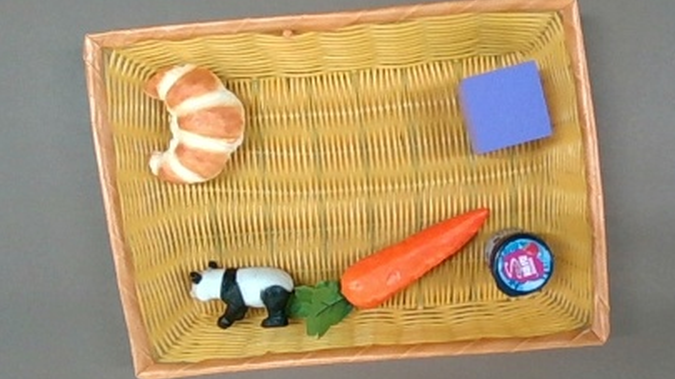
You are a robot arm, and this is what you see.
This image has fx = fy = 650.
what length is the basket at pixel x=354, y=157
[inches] About 15.7 in
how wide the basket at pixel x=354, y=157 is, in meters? About 0.277 m
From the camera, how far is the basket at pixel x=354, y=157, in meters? About 0.574 m
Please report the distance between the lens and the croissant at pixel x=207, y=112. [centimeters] About 52.2 cm
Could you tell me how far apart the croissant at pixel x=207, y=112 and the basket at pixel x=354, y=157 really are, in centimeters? About 12.8 cm
